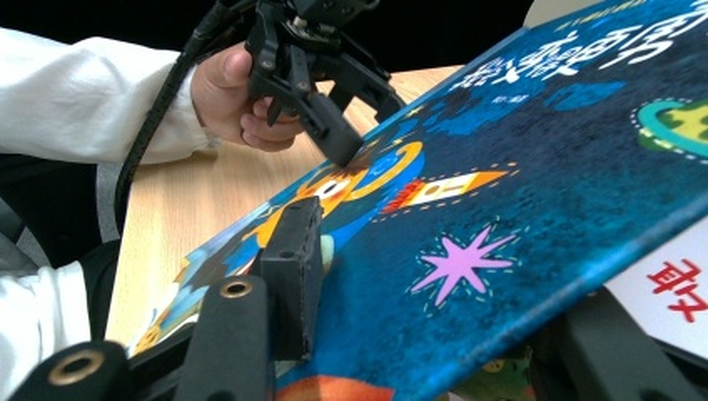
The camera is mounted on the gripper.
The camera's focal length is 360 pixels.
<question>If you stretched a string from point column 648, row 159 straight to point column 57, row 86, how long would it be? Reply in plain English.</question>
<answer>As the crow flies, point column 648, row 159 to point column 57, row 86 is 38 centimetres.</answer>
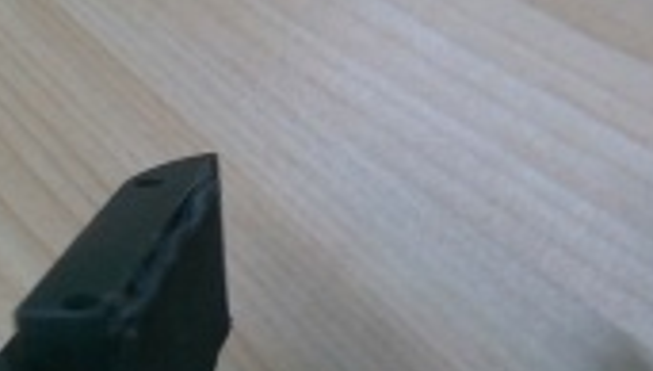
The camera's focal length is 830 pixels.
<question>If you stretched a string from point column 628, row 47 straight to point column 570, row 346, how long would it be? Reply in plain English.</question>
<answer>As the crow flies, point column 628, row 47 to point column 570, row 346 is 6 centimetres.</answer>
